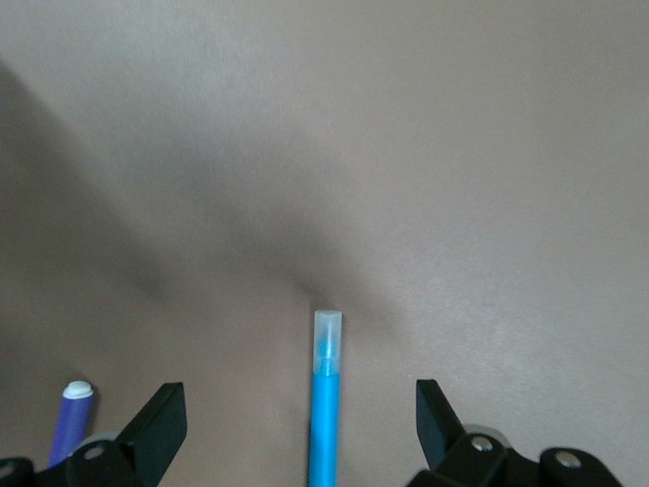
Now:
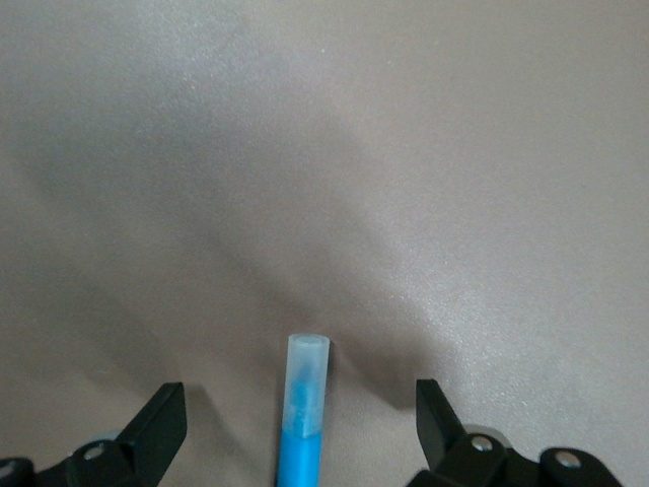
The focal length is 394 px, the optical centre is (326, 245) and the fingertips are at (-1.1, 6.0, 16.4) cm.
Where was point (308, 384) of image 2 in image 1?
[329, 341]
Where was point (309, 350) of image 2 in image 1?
[328, 319]
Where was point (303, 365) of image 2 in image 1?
[325, 329]
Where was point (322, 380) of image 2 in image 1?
[339, 339]
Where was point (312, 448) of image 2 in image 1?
[333, 383]
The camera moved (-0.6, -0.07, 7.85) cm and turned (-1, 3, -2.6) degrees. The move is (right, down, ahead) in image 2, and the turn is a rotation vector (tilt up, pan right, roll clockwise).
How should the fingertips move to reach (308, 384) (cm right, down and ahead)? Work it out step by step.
Same point in image 1: (329, 341)
Lens distortion: small
Without the rotation = (329, 341) rotated by (1, -3, 2.6) degrees = (304, 333)
Shift in y = 333 - 384 = -51 px
Pixels from centre = 333 - 245 = 88 px
Depth = (focal length · move down - pixels from centre · move ahead) / shift = (394 · (-0.07) - 88 · 7.85) / (-51) = (-27.58 - 690.8) / (-51) = -718.38 / (-51) = 14.1 cm
Right of the camera = (x - centre x) · depth / focal length = (308 - 326) · 14.1 / 394 = -0.6 cm
Down from the camera = (y - centre y) · depth / focal length = (384 - 245) · 14.1 / 394 = 5.0 cm
From the fingertips = (right, down, depth) - fingertips = (-0.6, 5.0, 14.1) - (-1.1, 6.0, 16.4) = (0.5, -1.0, -2.3) cm
Between the fingers? maybe
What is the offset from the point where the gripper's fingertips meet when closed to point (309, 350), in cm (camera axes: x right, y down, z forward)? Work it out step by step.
Same point in image 1: (328, 319)
Lens distortion: small
Without the rotation = (328, 319) rotated by (1, -3, 2.6) degrees = (304, 312)
Shift in y = 312 - 350 = -38 px
Pixels from centre = 312 - 245 = 67 px
Depth = (focal length · move down - pixels from centre · move ahead) / shift = (394 · (-0.07) - 67 · 7.85) / (-38) = (-27.58 - 525.95) / (-38) = -553.53 / (-38) = 14.6 cm
Right of the camera = (x - centre x) · depth / focal length = (309 - 326) · 14.6 / 394 = -0.6 cm
Down from the camera = (y - centre y) · depth / focal length = (350 - 245) · 14.6 / 394 = 3.9 cm
From the fingertips = (right, down, depth) - fingertips = (-0.6, 3.9, 14.6) - (-1.1, 6.0, 16.4) = (0.5, -2.1, -1.8) cm
Between the fingers? no
